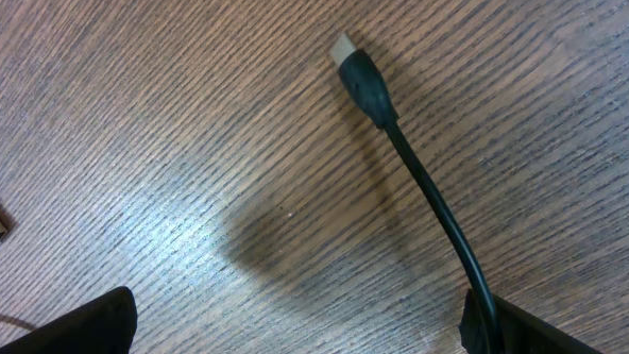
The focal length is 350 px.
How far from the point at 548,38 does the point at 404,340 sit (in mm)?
96

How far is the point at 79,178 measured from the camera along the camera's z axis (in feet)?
0.418

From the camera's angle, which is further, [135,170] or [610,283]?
[135,170]

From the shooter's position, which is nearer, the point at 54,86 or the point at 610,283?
the point at 610,283

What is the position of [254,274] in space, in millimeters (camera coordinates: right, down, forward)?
(-21, 34, 118)

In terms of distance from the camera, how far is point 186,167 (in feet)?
0.384

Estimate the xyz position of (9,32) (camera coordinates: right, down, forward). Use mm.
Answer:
(-114, -54, 124)

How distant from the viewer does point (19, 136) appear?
130mm

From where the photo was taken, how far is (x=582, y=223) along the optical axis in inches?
3.72

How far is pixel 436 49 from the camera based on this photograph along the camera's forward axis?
0.314ft

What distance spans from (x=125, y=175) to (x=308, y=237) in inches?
2.77

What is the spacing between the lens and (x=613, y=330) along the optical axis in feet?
0.318

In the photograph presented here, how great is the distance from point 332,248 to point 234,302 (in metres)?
0.042

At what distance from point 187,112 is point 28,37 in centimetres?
7.0

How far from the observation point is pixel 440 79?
0.317 ft

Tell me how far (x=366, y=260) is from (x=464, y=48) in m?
0.068

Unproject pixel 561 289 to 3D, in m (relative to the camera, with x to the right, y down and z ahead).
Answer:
(0.070, 0.032, 0.098)

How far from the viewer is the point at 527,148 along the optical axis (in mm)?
95

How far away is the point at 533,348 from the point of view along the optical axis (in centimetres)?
7.1

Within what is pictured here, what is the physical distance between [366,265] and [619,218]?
2.70 inches

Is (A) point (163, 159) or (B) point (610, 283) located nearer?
(B) point (610, 283)
